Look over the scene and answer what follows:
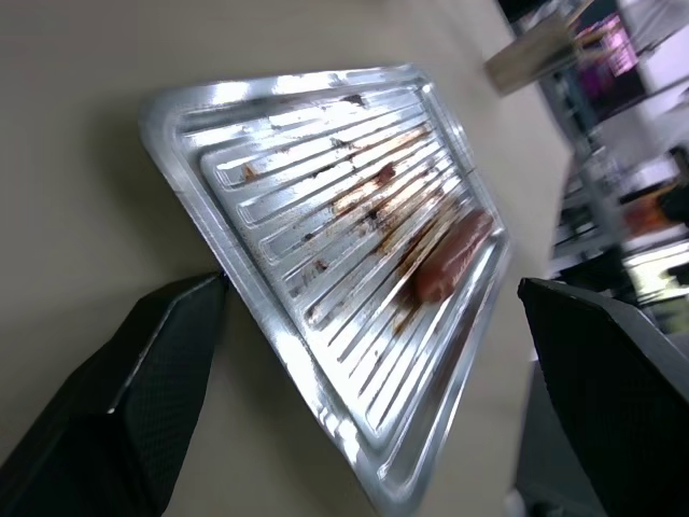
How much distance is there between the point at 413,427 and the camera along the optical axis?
14.9 centimetres

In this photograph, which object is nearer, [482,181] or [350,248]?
[350,248]

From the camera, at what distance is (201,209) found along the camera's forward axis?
103 millimetres

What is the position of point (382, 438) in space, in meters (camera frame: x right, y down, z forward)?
(0.013, 0.058, 0.135)

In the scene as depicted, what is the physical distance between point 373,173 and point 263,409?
11.9 cm

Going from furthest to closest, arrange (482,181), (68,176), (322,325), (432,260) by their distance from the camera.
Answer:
(482,181)
(432,260)
(322,325)
(68,176)

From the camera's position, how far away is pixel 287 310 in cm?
12.0

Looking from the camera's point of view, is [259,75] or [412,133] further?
[412,133]

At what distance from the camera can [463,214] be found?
0.247 meters

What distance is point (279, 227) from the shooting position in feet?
0.432

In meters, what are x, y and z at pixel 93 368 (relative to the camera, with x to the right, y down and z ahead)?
(-0.037, 0.016, 0.062)

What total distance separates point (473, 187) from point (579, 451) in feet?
0.709

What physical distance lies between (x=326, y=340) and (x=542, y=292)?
0.065m

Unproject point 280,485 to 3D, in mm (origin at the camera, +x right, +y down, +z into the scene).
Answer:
(-15, 53, 98)

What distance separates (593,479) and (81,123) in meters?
0.123

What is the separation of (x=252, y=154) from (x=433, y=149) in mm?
144

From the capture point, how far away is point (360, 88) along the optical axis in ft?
0.654

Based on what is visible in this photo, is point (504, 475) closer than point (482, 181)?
Yes

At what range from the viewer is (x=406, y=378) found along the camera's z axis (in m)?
0.158

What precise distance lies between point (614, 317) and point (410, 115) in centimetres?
19.1

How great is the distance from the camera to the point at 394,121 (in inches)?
8.65

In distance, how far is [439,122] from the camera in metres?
0.262

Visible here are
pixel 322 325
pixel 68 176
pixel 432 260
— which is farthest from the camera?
pixel 432 260
